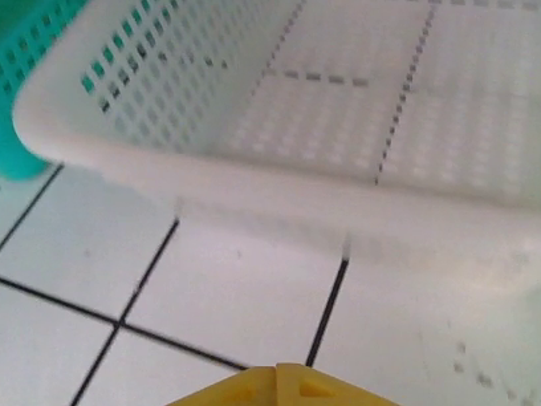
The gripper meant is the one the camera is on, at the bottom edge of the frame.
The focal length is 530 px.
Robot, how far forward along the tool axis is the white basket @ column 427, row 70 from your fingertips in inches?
10.7 inches
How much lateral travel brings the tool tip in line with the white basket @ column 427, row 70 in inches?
4.0 inches right
